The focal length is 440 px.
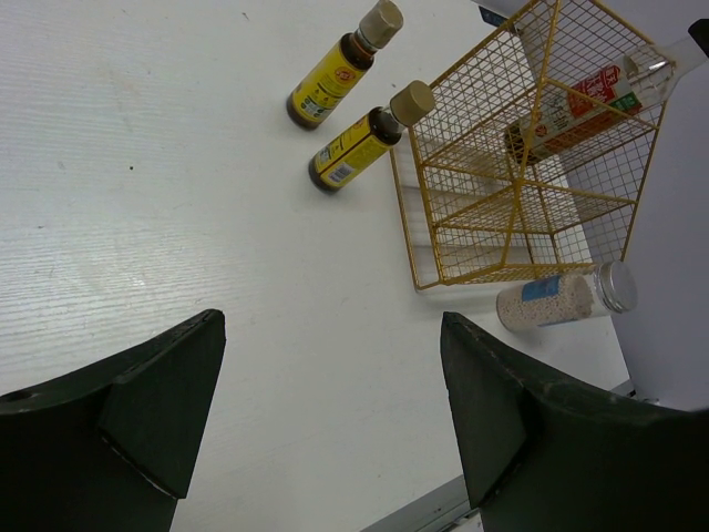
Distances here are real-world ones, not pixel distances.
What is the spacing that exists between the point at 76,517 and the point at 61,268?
289mm

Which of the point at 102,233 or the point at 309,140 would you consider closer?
the point at 102,233

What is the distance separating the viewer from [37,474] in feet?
0.20

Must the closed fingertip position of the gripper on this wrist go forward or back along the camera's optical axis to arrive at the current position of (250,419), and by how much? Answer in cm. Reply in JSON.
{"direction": "forward", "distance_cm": 20.9}

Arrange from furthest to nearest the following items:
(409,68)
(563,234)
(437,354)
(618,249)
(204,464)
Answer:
(618,249)
(563,234)
(409,68)
(437,354)
(204,464)

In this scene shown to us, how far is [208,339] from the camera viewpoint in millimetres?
132

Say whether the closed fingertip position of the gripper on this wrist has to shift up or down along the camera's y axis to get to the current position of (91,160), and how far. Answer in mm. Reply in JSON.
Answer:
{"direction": "up", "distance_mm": 103}

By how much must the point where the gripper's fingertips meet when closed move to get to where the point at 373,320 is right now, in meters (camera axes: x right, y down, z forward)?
(0.034, 0.036, 0.307)

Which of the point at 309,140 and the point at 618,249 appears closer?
the point at 309,140

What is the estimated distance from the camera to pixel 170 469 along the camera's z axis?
105 mm

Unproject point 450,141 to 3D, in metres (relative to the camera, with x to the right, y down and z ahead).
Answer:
(0.145, -0.180, 0.606)

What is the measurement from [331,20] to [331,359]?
1.359 ft

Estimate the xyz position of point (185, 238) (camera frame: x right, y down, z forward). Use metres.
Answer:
(-0.136, -0.026, 0.366)

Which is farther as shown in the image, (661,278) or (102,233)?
(661,278)

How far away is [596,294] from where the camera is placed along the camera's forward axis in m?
0.47

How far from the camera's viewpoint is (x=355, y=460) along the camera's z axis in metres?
0.40

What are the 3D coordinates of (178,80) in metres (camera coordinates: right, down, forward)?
(-0.155, -0.176, 0.400)

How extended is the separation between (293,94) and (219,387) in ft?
0.98

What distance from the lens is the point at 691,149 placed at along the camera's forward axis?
68.7 centimetres

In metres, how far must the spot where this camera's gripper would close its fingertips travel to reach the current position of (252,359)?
0.24

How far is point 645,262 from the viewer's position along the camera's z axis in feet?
2.46

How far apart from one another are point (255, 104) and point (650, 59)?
410 millimetres

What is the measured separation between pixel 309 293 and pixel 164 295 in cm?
13.3

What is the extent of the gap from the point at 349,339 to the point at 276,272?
0.327 feet

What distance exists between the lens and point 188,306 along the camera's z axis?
354mm

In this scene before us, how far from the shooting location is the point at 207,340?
0.434 feet

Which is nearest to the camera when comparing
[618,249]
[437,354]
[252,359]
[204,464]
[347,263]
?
[204,464]
